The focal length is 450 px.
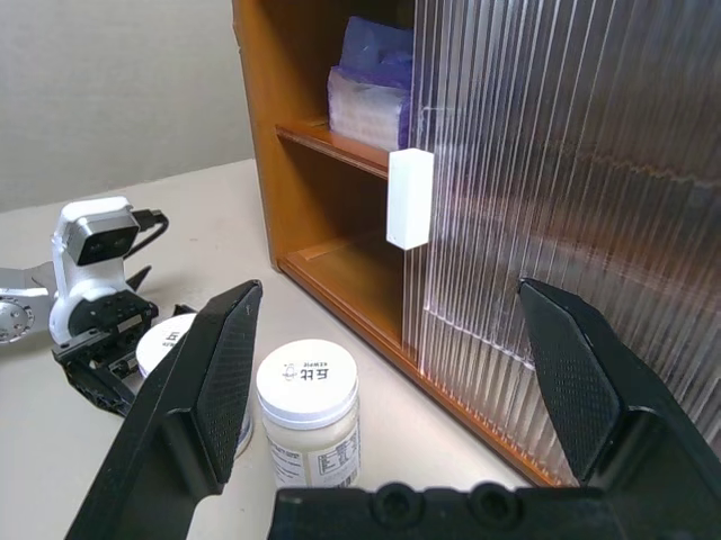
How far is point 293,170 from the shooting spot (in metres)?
0.391

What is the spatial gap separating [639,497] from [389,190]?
185 mm

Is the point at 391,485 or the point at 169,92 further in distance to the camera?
the point at 169,92

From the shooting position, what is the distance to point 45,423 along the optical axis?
29.5 centimetres

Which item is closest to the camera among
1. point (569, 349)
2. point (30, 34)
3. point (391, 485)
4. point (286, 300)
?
point (391, 485)

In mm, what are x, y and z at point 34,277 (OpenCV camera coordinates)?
(-261, 6, 358)

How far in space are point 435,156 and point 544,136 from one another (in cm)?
6.1

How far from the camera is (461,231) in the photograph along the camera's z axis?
226 mm

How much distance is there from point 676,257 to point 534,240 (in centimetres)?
5.4

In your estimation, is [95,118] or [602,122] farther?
[95,118]

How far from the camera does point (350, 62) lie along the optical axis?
0.308 meters

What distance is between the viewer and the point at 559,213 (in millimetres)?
179

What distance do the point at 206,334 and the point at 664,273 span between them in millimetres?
156

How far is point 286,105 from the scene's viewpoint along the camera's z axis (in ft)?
1.192

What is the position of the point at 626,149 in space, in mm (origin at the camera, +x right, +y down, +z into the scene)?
(93, -41, 151)

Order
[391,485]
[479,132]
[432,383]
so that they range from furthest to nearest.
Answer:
[432,383] → [479,132] → [391,485]

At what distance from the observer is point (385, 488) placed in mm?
62

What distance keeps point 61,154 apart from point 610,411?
1.027 metres

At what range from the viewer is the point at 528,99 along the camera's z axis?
0.173 m

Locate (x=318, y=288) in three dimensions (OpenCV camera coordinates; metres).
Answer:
(-0.031, 0.016, 0.385)

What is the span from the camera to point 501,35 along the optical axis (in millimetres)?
173

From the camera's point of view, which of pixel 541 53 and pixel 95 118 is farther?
pixel 95 118

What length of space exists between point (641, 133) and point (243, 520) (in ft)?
0.841
